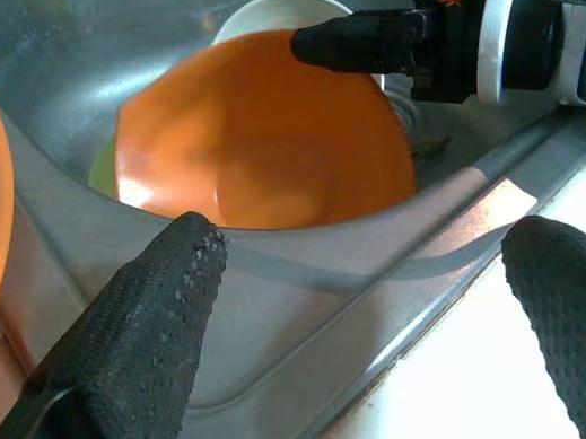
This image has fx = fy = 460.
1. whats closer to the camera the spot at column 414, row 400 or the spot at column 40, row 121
the spot at column 414, row 400
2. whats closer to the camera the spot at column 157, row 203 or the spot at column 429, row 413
the spot at column 429, row 413
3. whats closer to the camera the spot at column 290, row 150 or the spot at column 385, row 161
the spot at column 385, row 161
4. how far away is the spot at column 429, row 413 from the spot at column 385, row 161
17.2 cm
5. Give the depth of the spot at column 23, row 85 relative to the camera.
35.3 cm
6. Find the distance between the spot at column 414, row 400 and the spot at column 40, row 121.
35.4 cm
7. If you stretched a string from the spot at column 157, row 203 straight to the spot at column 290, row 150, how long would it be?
9.7 cm
